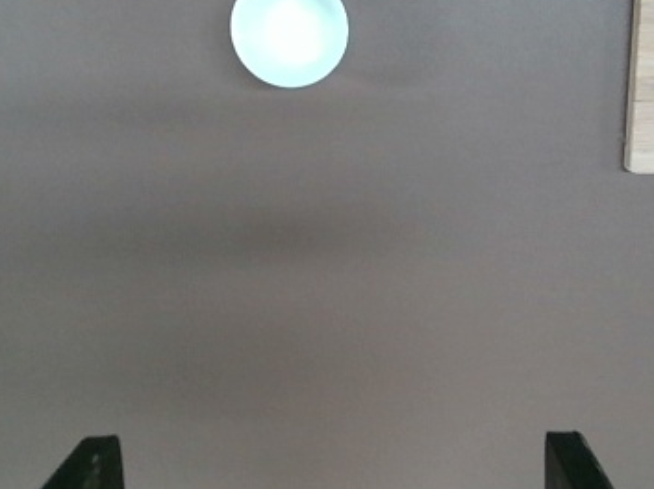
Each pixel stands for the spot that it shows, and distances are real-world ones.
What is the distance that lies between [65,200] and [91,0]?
0.161 meters

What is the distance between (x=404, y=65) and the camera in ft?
1.754

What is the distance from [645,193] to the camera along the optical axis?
0.543 meters

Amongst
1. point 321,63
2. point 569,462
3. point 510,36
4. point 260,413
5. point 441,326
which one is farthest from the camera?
point 260,413

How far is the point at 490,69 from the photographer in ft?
1.734

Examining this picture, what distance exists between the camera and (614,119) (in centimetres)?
52.9

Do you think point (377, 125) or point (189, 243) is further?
point (189, 243)

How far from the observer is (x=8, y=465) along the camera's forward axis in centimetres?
67.7

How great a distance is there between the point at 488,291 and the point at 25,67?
408mm

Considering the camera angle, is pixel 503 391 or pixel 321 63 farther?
pixel 503 391

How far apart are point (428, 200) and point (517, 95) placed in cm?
10.7

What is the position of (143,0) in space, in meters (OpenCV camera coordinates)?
(-0.139, -0.186, 0.542)

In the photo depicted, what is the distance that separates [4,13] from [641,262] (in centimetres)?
53.6

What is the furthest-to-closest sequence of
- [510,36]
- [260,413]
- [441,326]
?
[260,413]
[441,326]
[510,36]

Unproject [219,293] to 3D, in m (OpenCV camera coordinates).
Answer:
(-0.087, 0.039, 0.606)

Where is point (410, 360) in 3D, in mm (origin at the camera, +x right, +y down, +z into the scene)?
(71, 96, 606)

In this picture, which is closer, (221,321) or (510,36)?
(510,36)

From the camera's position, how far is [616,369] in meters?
0.589

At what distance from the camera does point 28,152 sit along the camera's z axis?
0.588m

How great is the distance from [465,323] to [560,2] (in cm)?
26.4

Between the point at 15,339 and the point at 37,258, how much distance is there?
7.8cm

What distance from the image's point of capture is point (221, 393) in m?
0.633

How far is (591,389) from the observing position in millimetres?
597
